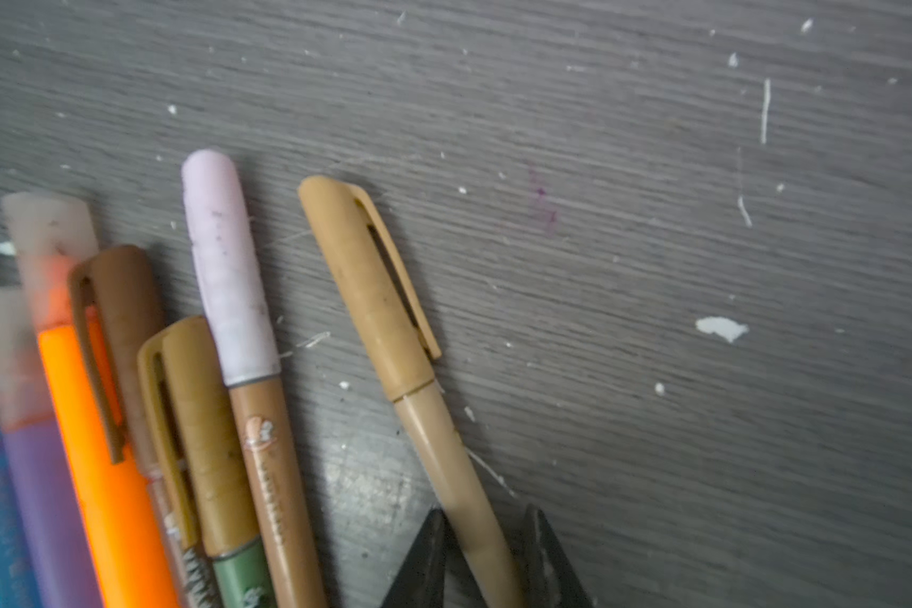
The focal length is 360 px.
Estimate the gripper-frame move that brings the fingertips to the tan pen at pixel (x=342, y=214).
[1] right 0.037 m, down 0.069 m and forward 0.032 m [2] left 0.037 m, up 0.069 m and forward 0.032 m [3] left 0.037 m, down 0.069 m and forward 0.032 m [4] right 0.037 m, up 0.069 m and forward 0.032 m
[2] left 0.037 m, up 0.069 m and forward 0.032 m
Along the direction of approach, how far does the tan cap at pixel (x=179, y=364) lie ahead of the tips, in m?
0.016 m
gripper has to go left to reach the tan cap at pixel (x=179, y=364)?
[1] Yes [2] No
[1] Yes
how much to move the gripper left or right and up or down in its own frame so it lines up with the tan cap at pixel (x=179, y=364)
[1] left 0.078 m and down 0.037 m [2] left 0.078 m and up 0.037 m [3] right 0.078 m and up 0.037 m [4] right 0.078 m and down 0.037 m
[2] left 0.078 m and up 0.037 m
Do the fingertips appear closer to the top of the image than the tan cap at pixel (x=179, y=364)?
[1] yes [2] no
[2] no
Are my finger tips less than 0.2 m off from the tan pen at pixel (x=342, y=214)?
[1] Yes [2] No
[1] Yes
